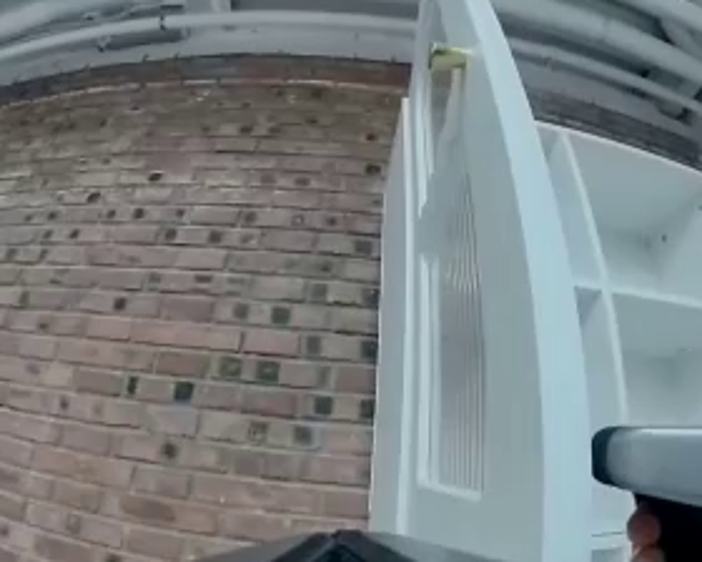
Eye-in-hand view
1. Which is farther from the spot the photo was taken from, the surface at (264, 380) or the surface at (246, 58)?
surface at (246, 58)
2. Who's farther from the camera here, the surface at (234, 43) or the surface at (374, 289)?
surface at (234, 43)
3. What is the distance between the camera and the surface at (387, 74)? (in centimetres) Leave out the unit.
112.3
